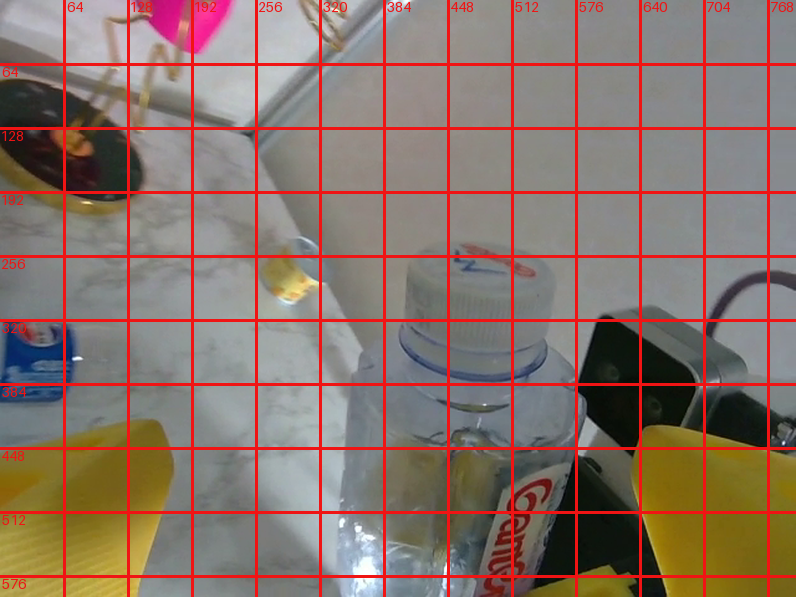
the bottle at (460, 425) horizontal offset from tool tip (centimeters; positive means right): 1.3
